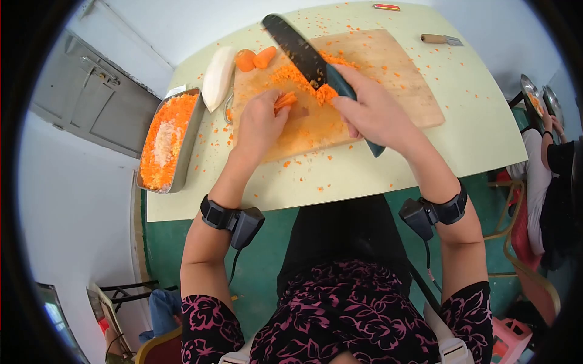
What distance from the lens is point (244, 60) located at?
31.9 cm

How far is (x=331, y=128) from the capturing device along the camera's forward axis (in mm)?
282

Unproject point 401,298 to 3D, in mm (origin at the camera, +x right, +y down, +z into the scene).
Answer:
(146, 170, 211)

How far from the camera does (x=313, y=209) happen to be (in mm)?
553

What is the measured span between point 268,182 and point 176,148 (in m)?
0.23

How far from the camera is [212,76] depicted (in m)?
0.32

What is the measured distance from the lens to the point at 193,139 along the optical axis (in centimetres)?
35.6

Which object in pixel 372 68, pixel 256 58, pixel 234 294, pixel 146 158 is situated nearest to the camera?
pixel 372 68

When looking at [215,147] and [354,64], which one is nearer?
[354,64]

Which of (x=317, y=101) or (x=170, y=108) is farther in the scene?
(x=170, y=108)

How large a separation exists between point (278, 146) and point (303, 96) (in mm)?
100

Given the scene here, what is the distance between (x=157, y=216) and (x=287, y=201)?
356mm

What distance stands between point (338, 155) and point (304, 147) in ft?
0.17

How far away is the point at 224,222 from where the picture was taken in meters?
0.26

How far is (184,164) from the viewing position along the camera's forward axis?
336 millimetres

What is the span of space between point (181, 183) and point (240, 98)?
0.22 metres

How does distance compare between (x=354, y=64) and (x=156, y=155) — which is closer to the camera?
(x=354, y=64)

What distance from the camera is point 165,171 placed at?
308 mm

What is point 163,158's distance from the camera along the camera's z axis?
1.044 feet

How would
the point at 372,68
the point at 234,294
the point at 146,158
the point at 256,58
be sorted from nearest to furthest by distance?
the point at 372,68, the point at 256,58, the point at 146,158, the point at 234,294

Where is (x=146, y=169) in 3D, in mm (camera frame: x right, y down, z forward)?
(-390, -35, 339)

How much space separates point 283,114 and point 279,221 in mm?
824

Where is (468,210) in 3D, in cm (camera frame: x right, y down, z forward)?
(23.3, 3.8, 18.5)
